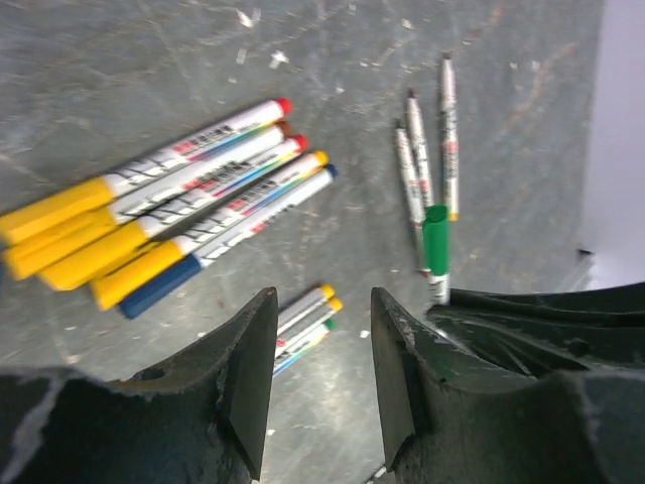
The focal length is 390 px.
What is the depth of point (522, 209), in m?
0.451
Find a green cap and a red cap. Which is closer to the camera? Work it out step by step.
Green cap: at (435, 224), depth ≈ 18.1 cm
Red cap: at (283, 101), depth ≈ 20.8 cm
Depths: 18.1 < 20.8
Answer: green cap
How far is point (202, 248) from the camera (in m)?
0.196
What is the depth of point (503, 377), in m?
0.065
